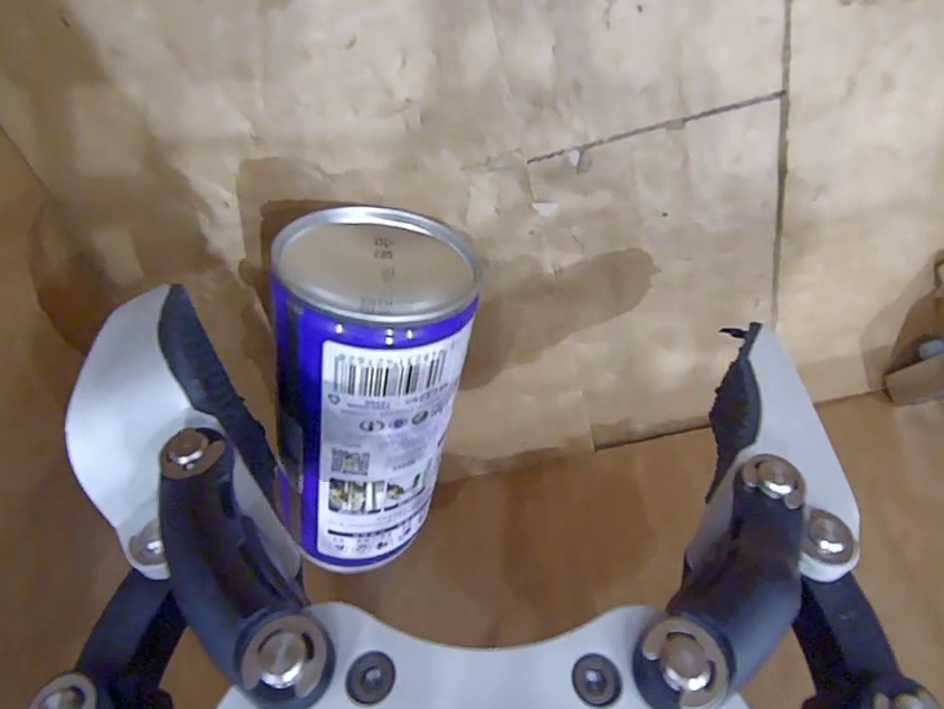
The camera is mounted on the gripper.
**Question:** Tell me the width of the blue can in the real world. Round it.
**Answer:** 0.04 m or so.

**Question:** What's the distance from my viewpoint to the blue can? Round it.
**Answer:** Looks like 0.11 m.

**Question:** Need the blue can's length. Round it.
**Answer:** Roughly 0.10 m at its longest.

